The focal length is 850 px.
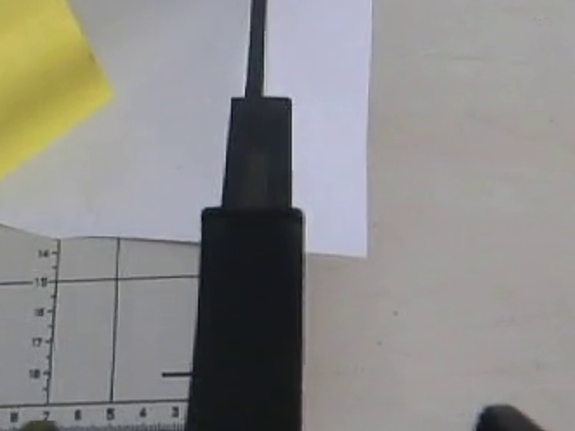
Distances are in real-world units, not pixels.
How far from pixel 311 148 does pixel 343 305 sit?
0.061m

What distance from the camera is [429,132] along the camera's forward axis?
1.068 ft

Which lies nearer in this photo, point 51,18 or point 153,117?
point 51,18

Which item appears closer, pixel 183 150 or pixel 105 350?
pixel 105 350

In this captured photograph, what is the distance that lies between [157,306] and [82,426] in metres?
0.043

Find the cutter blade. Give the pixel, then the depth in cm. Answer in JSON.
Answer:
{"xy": [244, 388], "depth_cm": 13.2}

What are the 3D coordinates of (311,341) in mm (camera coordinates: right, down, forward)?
(9, 44, 299)

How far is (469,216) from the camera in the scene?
1.024 feet

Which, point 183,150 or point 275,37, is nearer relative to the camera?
point 183,150

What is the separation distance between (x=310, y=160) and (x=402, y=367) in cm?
8.4

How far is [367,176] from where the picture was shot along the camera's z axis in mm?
320

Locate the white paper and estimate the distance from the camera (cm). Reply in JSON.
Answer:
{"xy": [167, 108], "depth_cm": 29.4}

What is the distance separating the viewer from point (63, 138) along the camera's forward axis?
0.960 ft

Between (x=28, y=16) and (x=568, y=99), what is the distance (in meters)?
0.198

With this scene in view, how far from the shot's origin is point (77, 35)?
0.854 feet

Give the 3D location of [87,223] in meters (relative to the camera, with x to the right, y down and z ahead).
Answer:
(-0.066, 0.003, 0.280)

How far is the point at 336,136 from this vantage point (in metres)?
0.325

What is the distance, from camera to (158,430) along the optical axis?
0.255 metres

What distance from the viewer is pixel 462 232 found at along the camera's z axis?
0.310 meters
